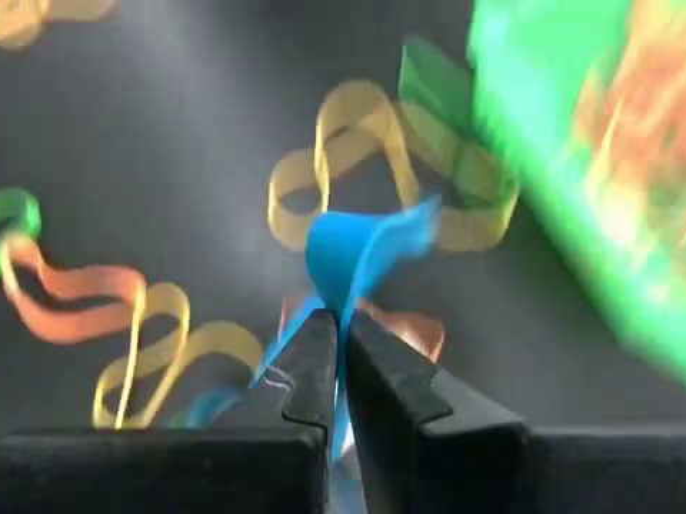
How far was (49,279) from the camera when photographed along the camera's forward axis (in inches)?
8.43

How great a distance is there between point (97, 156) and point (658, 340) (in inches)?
10.48

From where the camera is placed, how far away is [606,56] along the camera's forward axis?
8.11 inches

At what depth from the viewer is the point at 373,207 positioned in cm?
21.5

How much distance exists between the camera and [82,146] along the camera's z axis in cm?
22.1

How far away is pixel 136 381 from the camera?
21.1 cm

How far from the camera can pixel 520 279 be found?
0.211m

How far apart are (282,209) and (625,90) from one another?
0.507 ft

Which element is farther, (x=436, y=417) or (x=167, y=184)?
(x=167, y=184)

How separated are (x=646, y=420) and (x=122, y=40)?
0.980ft

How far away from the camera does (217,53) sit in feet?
0.729

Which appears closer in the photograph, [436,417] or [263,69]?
[436,417]

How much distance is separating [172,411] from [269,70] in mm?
168

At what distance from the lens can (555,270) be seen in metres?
0.211

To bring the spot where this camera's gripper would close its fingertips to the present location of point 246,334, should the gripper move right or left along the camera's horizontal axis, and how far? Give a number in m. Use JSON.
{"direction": "left", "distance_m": 0.046}

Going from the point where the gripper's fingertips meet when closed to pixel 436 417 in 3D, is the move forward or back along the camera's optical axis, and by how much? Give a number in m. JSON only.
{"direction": "back", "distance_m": 0.047}

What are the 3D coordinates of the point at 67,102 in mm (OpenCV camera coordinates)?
(-140, -79, 223)

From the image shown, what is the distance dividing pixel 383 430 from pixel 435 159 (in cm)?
16.1

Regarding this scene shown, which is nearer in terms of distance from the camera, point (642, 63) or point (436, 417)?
point (436, 417)

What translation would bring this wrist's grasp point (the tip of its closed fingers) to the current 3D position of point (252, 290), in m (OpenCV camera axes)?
(-0.043, -0.002, 0.103)

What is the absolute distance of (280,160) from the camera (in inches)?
8.56

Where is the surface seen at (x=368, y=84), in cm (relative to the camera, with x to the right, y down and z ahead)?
(1.1, -8.1, 21.9)

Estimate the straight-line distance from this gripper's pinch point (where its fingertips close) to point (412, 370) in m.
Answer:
0.035

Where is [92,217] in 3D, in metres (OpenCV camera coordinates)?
(-0.124, -0.019, 0.218)

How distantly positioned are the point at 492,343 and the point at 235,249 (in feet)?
0.403
